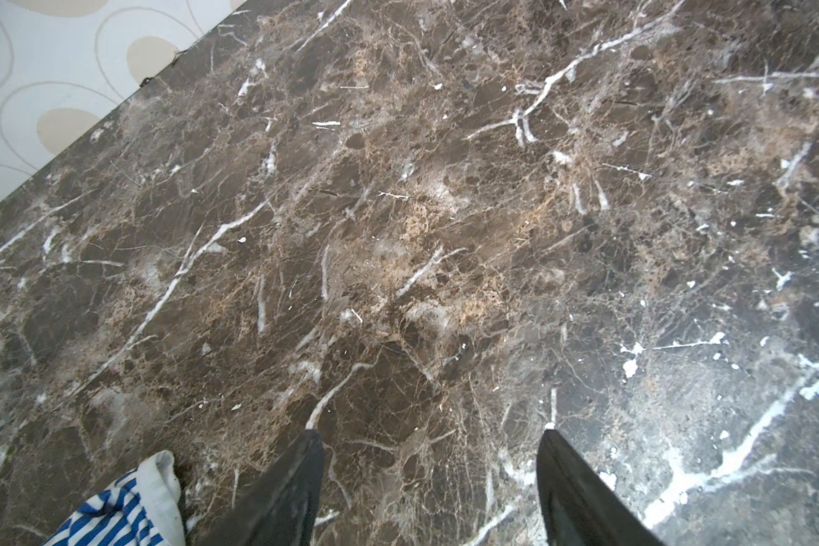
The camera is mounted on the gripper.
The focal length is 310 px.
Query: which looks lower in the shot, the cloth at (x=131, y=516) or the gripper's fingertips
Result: The cloth at (x=131, y=516) is lower in the shot.
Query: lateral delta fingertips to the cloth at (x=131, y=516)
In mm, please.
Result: Roughly 188 mm to the left.
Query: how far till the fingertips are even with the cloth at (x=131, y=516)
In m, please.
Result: 0.044 m in the pointing direction.
